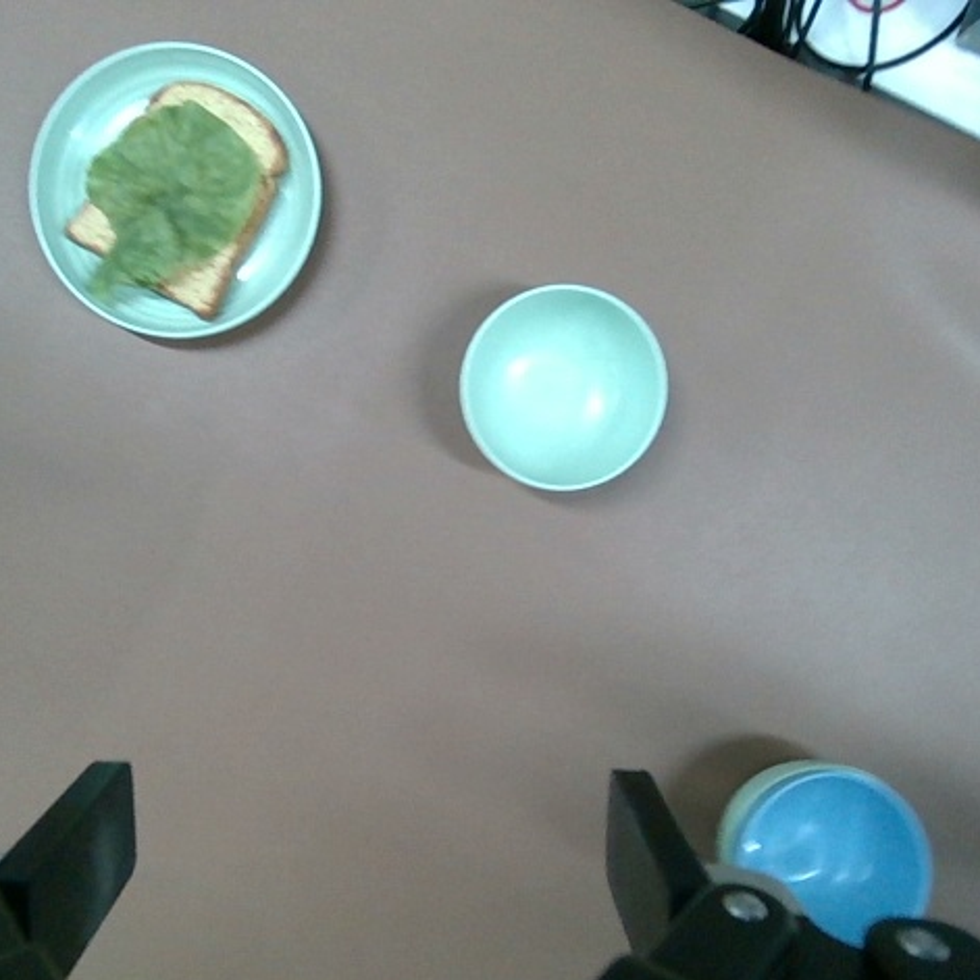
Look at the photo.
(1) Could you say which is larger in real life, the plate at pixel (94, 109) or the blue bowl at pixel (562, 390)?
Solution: plate
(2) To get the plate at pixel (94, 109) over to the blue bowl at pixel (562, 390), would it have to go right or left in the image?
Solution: right
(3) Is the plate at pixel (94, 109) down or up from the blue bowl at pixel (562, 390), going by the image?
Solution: up
